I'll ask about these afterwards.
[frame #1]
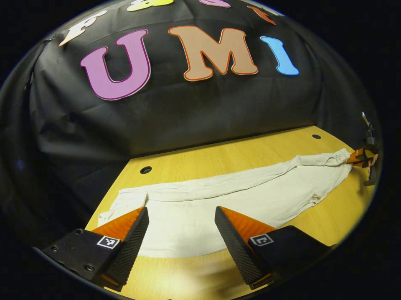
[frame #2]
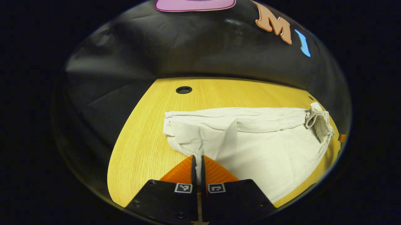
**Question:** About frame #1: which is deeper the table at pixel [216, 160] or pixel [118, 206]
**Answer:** table at pixel [216, 160]

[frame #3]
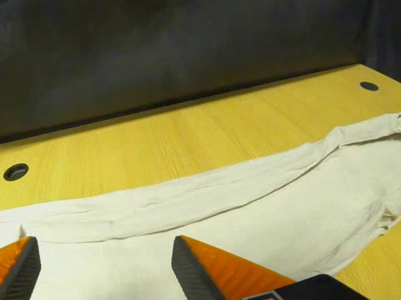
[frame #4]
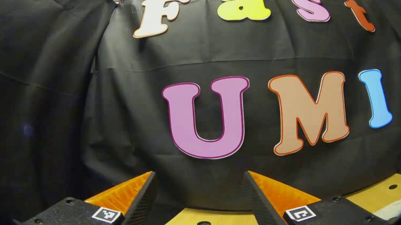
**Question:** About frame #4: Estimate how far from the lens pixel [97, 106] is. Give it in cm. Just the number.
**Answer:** 64.8

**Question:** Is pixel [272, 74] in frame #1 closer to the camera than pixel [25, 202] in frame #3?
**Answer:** no

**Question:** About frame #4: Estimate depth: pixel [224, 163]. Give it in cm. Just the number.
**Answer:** 54.6

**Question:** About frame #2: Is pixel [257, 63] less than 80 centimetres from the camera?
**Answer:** yes

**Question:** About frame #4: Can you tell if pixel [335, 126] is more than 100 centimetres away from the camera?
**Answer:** no

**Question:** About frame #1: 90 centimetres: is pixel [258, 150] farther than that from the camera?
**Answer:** no

